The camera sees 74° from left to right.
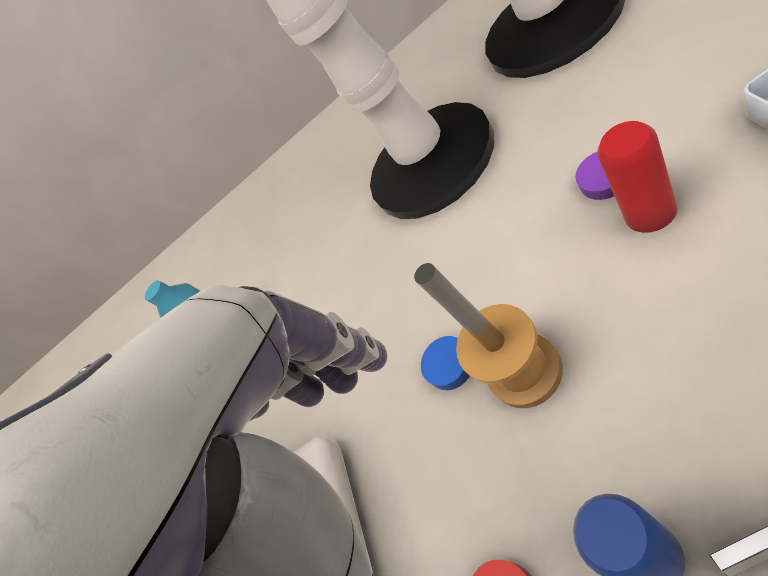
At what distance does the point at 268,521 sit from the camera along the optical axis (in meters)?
0.09

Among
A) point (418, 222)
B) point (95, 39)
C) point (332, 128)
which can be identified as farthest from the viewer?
point (95, 39)

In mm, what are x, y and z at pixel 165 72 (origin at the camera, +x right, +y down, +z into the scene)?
(-676, -667, 1586)

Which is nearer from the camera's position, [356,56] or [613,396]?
[613,396]

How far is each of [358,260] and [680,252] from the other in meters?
0.37

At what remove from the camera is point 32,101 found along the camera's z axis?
153.4 cm

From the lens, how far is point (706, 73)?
506 mm

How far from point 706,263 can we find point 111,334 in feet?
3.19

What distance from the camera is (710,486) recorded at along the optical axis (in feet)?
1.14

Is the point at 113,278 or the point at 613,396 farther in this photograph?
the point at 113,278

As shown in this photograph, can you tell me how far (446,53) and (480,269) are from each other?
41.9 cm

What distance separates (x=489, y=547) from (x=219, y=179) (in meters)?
1.73

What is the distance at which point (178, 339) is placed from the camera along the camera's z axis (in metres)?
0.11

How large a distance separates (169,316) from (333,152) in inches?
29.81

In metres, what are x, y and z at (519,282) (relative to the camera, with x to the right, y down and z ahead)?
(0.135, -0.005, 0.512)

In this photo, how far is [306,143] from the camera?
35.73 inches

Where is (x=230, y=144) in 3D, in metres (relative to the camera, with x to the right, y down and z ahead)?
(-0.538, -0.503, 1.799)

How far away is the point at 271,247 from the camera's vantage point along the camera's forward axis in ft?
2.65

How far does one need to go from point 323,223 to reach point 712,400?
53.7 centimetres

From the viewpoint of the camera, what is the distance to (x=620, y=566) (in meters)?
0.27

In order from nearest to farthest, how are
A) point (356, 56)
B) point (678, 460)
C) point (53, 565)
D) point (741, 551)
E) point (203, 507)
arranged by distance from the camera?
1. point (53, 565)
2. point (203, 507)
3. point (741, 551)
4. point (678, 460)
5. point (356, 56)

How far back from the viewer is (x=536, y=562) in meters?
0.38

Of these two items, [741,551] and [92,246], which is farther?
[92,246]
